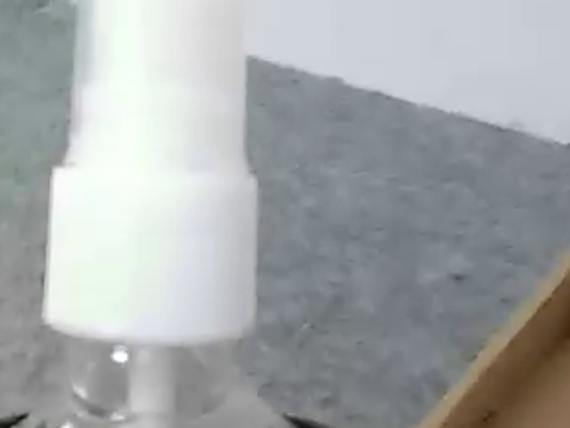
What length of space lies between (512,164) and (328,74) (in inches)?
5.04

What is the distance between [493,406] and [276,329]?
0.326 feet

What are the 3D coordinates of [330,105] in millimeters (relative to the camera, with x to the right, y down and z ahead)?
(27, -66, 516)

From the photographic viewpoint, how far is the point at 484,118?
51.6 centimetres

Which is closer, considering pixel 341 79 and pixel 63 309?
pixel 63 309

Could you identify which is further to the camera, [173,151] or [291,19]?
[291,19]

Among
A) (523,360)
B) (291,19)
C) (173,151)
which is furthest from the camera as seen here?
(291,19)

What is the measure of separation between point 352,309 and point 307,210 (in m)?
0.07

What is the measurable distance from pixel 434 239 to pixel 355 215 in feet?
0.14

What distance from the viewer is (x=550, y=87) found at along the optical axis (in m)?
0.49

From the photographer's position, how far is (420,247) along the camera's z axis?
0.43m

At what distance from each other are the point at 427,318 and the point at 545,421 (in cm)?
6.9

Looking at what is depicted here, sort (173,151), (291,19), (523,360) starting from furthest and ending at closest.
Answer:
(291,19)
(523,360)
(173,151)

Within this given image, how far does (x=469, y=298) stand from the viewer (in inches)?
16.20

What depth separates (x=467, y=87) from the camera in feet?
1.67

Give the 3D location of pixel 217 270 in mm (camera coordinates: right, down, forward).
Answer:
(-8, 7, 98)

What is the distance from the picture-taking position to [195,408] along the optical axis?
100 millimetres

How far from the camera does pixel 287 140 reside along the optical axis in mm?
486

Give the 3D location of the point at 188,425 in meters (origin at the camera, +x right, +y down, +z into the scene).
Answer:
(-0.012, 0.026, 0.099)

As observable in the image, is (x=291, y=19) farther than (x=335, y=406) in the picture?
Yes

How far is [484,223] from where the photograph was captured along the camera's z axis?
0.45 m

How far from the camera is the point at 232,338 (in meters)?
0.10
